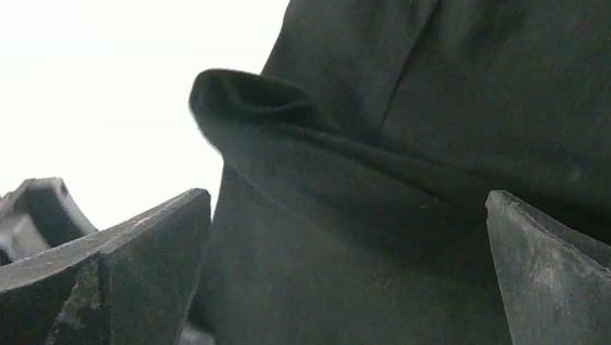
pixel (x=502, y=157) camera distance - 164 millimeters
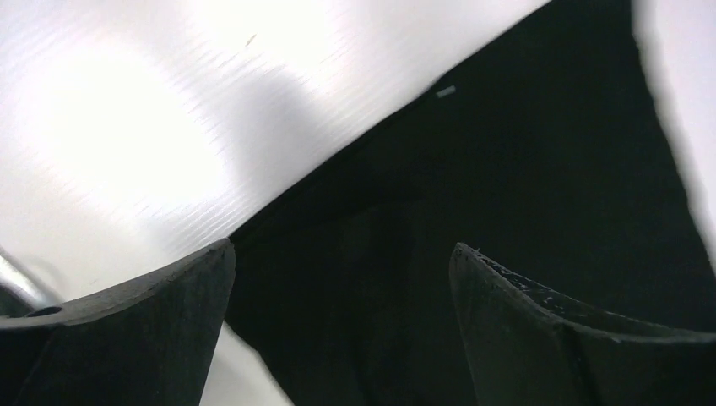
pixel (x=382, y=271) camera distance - 250 millimeters
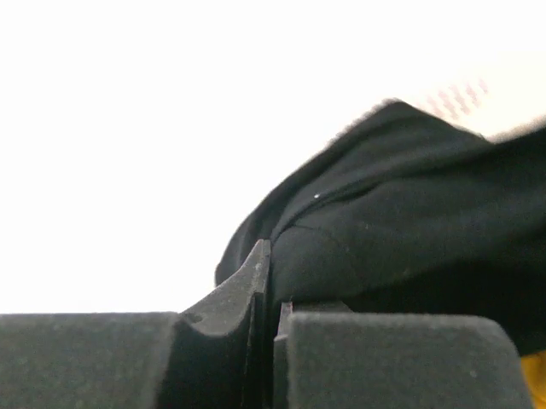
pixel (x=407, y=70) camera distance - 309 millimeters
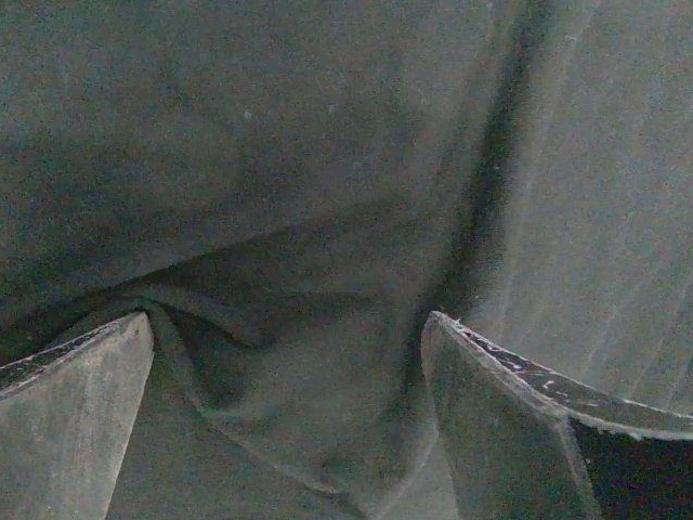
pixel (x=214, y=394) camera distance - 161 millimeters
